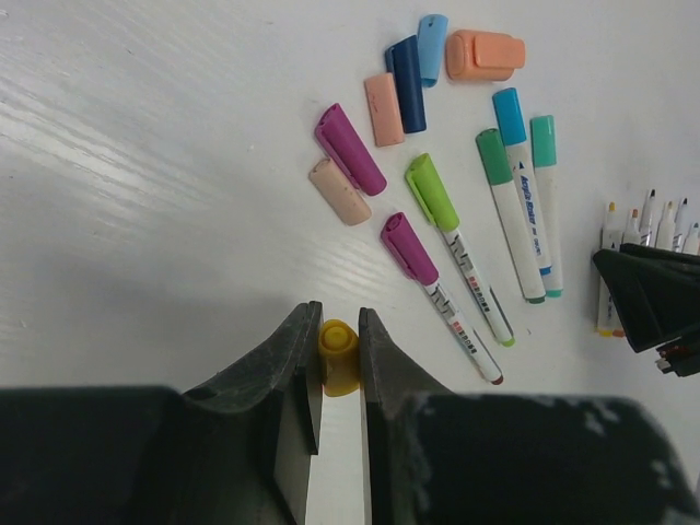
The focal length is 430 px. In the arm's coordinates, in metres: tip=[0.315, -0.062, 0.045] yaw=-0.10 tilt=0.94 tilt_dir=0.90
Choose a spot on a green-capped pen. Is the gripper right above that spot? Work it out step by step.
Green-capped pen: pixel (423, 181)
Spot straight below the gripper: (289, 294)
Error right in the image ~ 0.068 m
Error up in the image ~ 0.049 m
Image right, in the arm's axes = (cos(yaw), sin(yaw)) = (cos(-0.10), sin(-0.10)) = (0.995, -0.100)
Image up, in the arm's axes = (-sin(yaw), cos(yaw)) = (0.100, 0.995)
Move = error right * image right + error up * image up = 0.068 * (0.995, -0.100) + 0.049 * (0.100, 0.995) = (0.073, 0.042) m
New position = tip + move = (0.315, -0.062) + (0.073, 0.042) = (0.388, -0.020) m
Distance to move = sqrt(0.073**2 + 0.042**2) = 0.084 m
Lined up (within 0.02 m)? 0.084 >= 0.02, so no
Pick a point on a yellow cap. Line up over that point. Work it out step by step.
Yellow cap: pixel (339, 341)
Spot straight below the gripper: (289, 294)
Error right in the image ~ -0.012 m (measured parallel to the ground, though from here the point appears right of the landing spot)
Error up in the image ~ -0.003 m
Image right, in the arm's axes = (cos(yaw), sin(yaw)) = (cos(-0.10), sin(-0.10)) = (0.995, -0.100)
Image up, in the arm's axes = (-sin(yaw), cos(yaw)) = (0.100, 0.995)
Move = error right * image right + error up * image up = -0.012 * (0.995, -0.100) + (-0.003) * (0.100, 0.995) = (-0.012, -0.002) m
New position = tip + move = (0.315, -0.062) + (-0.012, -0.002) = (0.303, -0.064) m
Distance to move = sqrt((-0.012)**2 + (-0.002)**2) = 0.012 m
Already lined up (within 0.02 m)? 0.012 < 0.02, so yes
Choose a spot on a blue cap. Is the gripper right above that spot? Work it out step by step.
Blue cap: pixel (506, 104)
Spot straight below the gripper: (289, 294)
Error right in the image ~ 0.131 m
Error up in the image ~ 0.094 m
Image right, in the arm's axes = (cos(yaw), sin(yaw)) = (cos(-0.10), sin(-0.10)) = (0.995, -0.100)
Image up, in the arm's axes = (-sin(yaw), cos(yaw)) = (0.100, 0.995)
Move = error right * image right + error up * image up = 0.131 * (0.995, -0.100) + 0.094 * (0.100, 0.995) = (0.140, 0.080) m
New position = tip + move = (0.315, -0.062) + (0.140, 0.080) = (0.455, 0.018) m
Distance to move = sqrt(0.140**2 + 0.080**2) = 0.161 m
Lined up (within 0.02 m)? 0.161 >= 0.02, so no
